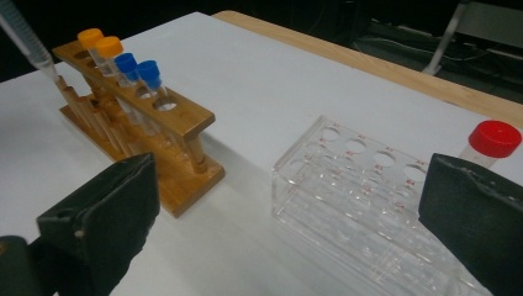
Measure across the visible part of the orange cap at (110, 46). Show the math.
Actual size ~ 2.0 cm
Edges: (99, 51), (120, 42)
Apparent size = sqrt((120 - 99)**2 + (51 - 42)**2) = 23 px
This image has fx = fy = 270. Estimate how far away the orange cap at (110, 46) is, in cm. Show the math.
Distance from the camera = focal length * actual size / apparent size = 270 * 2.0 / 23 = 23.5 cm
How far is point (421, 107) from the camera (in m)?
0.366
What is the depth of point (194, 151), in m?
0.248
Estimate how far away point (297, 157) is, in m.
0.213
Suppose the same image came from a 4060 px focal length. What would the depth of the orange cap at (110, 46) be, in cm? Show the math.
Distance from the camera = focal length * actual size / apparent size = 4060 * 2.0 / 23 = 353.0 cm
